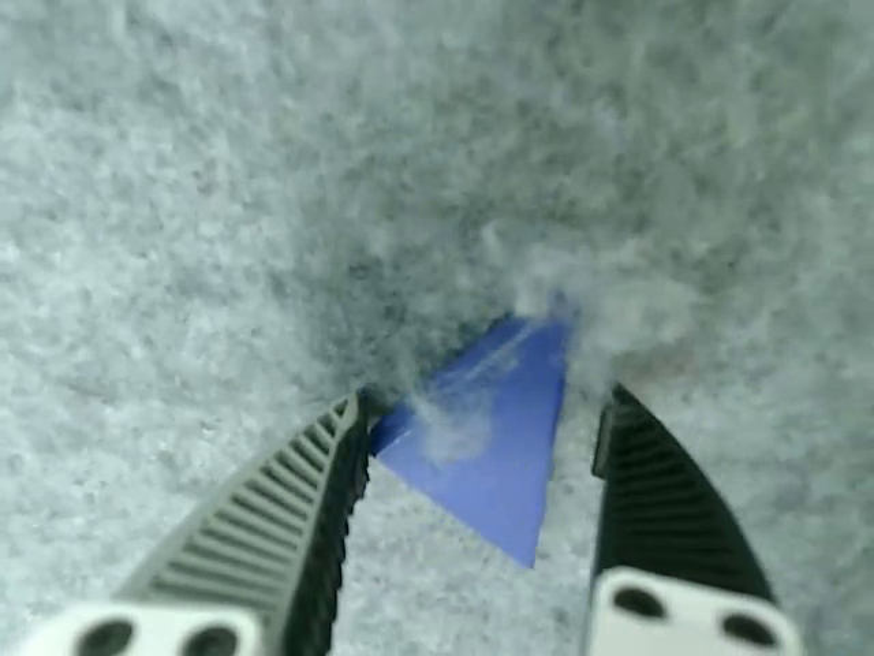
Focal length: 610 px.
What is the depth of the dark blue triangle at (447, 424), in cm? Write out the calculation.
True size ≈ 3.4 cm
Edges: (387, 415), (554, 442)
Size in pixels = √((554 - 387)² + (442 - 415)²) = 169 px
Depth = focal length × true size / size in pixels = 610 × 3.4 / 169 = 12.3 cm
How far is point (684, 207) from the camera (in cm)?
10.7
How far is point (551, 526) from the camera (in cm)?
14.2
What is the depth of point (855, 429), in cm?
13.1
